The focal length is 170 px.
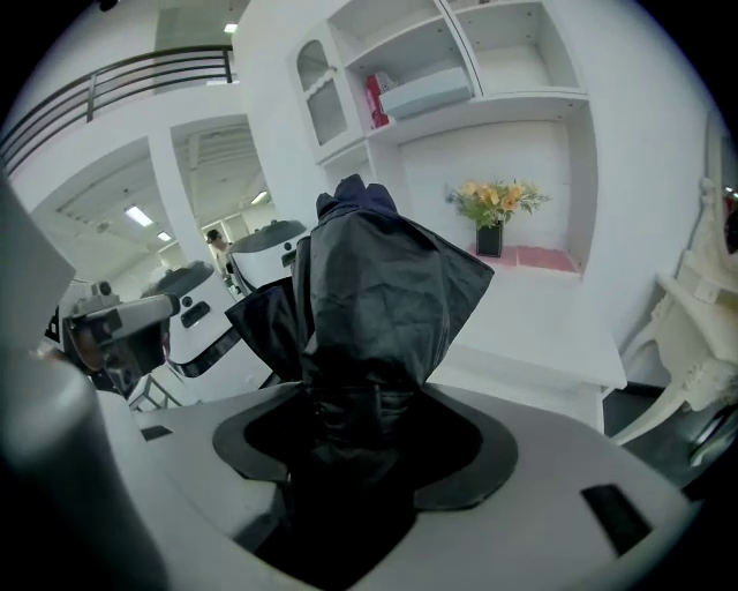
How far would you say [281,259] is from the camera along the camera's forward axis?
100.4cm

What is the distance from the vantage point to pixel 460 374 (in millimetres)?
379

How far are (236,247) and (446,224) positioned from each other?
4.025 feet

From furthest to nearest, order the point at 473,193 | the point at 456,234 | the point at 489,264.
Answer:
1. the point at 456,234
2. the point at 489,264
3. the point at 473,193

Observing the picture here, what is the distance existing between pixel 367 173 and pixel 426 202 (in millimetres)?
363

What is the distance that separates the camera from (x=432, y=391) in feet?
0.240

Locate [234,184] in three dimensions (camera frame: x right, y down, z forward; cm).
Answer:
(-293.9, -247.7, 289.3)

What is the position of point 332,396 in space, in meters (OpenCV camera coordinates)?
(-0.016, 0.046, 0.072)

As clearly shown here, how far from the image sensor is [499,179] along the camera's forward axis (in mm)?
497

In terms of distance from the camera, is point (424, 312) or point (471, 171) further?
point (471, 171)

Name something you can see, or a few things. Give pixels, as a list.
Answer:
- umbrella (371,289)

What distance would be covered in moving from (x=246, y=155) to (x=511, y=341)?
3.663 meters

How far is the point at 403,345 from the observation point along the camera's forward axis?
7.4 cm

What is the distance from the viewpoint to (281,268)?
1.013 metres

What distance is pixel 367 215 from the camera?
0.068 m

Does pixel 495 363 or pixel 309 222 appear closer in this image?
pixel 495 363

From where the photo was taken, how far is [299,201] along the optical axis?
1272mm

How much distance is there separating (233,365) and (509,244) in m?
1.541
